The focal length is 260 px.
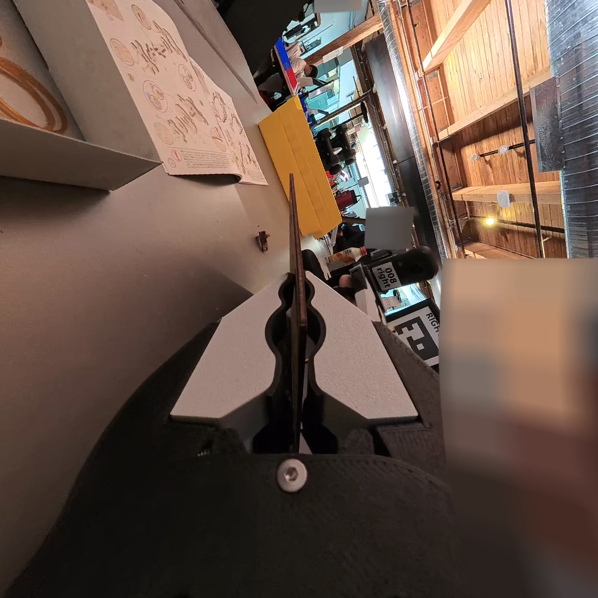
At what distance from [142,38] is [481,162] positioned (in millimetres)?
6147

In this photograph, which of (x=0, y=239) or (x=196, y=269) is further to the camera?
(x=196, y=269)

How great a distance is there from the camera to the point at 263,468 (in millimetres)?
51

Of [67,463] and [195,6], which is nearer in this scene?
[67,463]

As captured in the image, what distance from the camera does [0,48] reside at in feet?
0.337

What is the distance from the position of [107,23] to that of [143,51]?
25mm

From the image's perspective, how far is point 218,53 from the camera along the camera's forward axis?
0.451 metres

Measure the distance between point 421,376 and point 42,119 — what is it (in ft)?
0.580

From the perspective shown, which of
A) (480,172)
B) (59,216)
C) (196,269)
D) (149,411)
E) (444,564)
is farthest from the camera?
(480,172)

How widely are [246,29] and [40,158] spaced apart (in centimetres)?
113.2

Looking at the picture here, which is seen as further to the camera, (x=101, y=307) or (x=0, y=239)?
(x=101, y=307)

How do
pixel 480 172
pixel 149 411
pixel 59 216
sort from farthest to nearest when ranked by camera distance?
pixel 480 172
pixel 59 216
pixel 149 411

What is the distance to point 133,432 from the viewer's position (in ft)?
0.203

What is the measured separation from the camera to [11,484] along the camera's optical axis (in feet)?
0.228

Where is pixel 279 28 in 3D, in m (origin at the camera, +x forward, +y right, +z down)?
(0.989, -0.071, -1.050)

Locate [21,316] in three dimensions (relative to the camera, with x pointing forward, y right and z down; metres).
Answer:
(0.083, -0.089, 0.006)

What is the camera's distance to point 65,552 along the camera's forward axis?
0.045m

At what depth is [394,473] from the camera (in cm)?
5.0

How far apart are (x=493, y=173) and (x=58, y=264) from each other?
602.5 cm

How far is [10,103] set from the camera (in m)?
0.099

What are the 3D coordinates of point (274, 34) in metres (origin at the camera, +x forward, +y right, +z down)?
(0.995, -0.092, -1.035)

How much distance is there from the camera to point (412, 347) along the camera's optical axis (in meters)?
0.898

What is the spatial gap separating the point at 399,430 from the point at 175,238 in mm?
166
